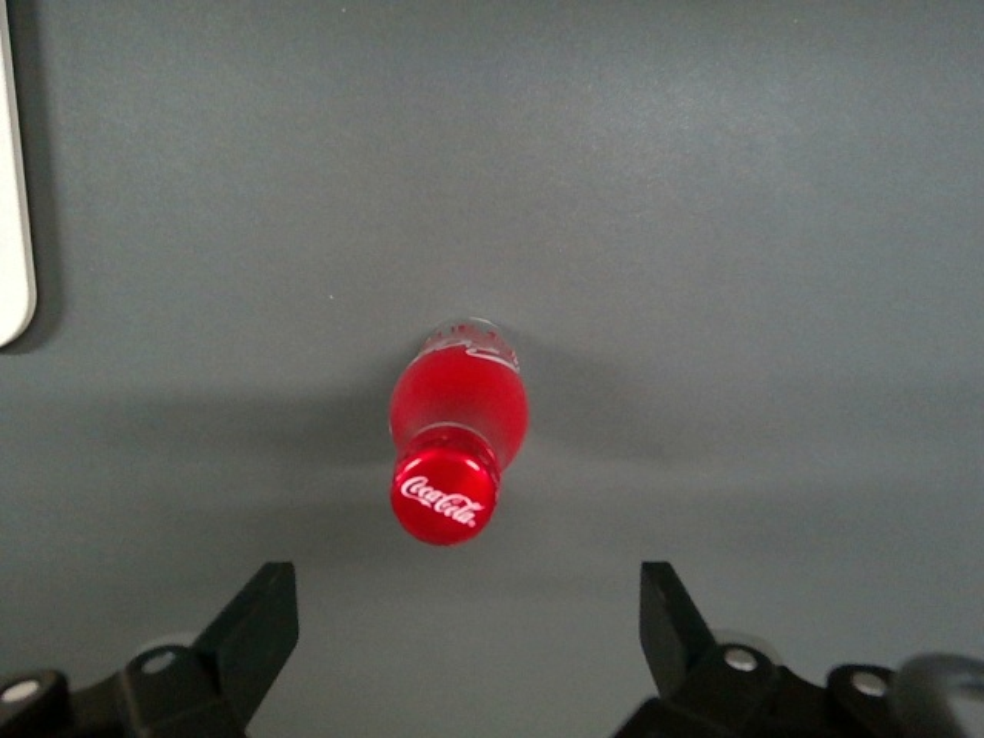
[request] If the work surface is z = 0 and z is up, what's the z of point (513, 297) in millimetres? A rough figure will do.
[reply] About 0 millimetres
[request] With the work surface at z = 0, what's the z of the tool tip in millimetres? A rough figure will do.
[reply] About 179 millimetres
